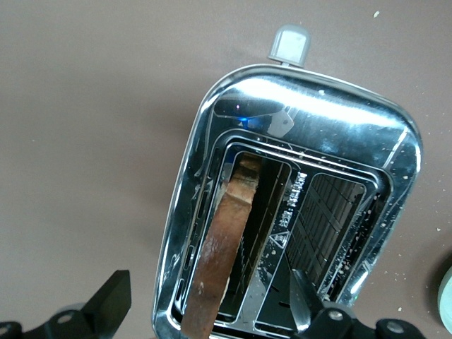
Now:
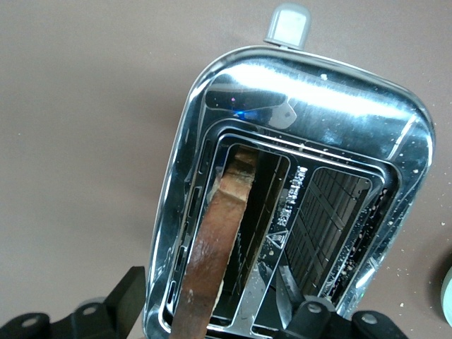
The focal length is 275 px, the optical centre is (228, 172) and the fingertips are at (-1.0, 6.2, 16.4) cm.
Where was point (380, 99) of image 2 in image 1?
[372, 112]
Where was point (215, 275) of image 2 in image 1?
[223, 270]
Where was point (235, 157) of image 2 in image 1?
[240, 164]
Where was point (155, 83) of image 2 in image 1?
[164, 93]
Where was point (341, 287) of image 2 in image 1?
[338, 286]
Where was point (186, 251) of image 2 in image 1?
[195, 250]
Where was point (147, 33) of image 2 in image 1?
[156, 47]
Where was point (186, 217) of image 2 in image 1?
[195, 219]
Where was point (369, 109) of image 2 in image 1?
[363, 121]
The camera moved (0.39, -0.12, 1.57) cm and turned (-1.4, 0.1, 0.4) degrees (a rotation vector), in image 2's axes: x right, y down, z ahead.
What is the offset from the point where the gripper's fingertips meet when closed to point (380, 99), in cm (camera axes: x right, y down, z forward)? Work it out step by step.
Match in image 1: (372, 112)
Lens distortion: small
Corrected for the turn = (372, 112) rotated by (1.4, -0.1, -0.4) degrees = (372, 104)
Parallax in x = 372 - 380 = -8 px, too small to triangulate
Estimated depth ≈ 14.4 cm
Right of the camera ≈ 8.1 cm
Down from the camera ≈ -3.9 cm
From the fingertips = (right, down, depth) - fingertips = (8.1, -3.9, 14.4) - (-1.0, 6.2, 16.4) = (9.1, -10.1, -2.0) cm
Would the fingertips close on that exact spot? no
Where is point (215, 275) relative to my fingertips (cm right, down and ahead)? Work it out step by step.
Match in image 1: (223, 270)
Lens distortion: small, but there's too little parallax to triangulate reliably
Estimated depth ≈ 13.0 cm
Right of the camera = (x - centre x) · depth / focal length = (215 - 228) · 13.0 / 275 = -0.6 cm
Down from the camera = (y - centre y) · depth / focal length = (275 - 172) · 13.0 / 275 = 4.9 cm
From the fingertips = (right, down, depth) - fingertips = (-0.6, 4.9, 13.0) - (-1.0, 6.2, 16.4) = (0.4, -1.3, -3.4) cm
Would the fingertips close on that exact spot? maybe
